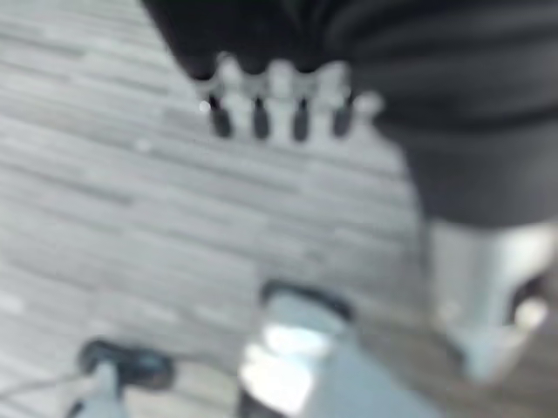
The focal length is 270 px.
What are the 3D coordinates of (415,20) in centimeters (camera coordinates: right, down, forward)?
(5.0, -7.9, 10.5)

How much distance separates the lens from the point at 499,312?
0.27 meters

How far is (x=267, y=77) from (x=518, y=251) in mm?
222

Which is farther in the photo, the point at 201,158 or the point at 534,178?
the point at 201,158

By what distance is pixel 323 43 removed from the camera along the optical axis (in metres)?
0.14

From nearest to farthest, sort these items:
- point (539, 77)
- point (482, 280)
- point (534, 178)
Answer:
point (539, 77) < point (534, 178) < point (482, 280)

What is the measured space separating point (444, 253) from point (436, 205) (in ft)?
0.22

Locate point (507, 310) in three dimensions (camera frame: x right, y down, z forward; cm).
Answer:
(21.5, 8.3, 26.5)

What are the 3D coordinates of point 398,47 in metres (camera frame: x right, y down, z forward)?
(0.048, -0.075, 0.116)

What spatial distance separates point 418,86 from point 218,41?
114mm

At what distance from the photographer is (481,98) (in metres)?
0.12

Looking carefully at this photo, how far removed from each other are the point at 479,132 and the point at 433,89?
0.106ft

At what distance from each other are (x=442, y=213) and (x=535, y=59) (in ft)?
0.35

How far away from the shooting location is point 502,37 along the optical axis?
0.10m

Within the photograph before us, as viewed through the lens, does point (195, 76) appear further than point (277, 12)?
Yes

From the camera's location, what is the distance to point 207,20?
0.486ft

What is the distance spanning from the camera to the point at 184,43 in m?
0.16

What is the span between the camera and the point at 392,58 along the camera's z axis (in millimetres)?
122

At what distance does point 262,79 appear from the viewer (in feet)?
0.62

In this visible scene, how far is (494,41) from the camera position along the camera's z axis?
0.327 ft

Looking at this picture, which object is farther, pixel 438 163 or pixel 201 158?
pixel 201 158

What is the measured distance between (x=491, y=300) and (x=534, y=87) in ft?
0.69

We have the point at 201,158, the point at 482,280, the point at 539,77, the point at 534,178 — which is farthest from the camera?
the point at 201,158
